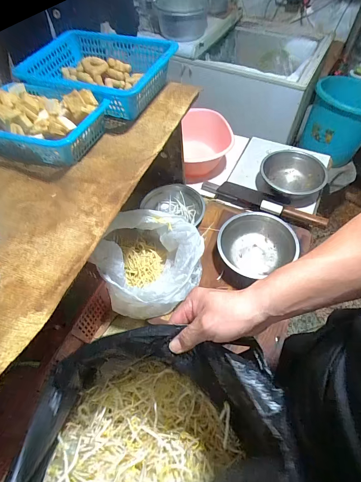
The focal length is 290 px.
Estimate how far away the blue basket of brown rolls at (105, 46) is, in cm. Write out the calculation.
Endpoints: (12, 74), (177, 44)
Real span ~ 35.4 cm
Span in the image = sqrt((177 - 12)**2 + (74 - 44)**2) = 168 px
Depth = focal length * real span / span in the image = 290 * 35.4 / 168 = 61.1 cm
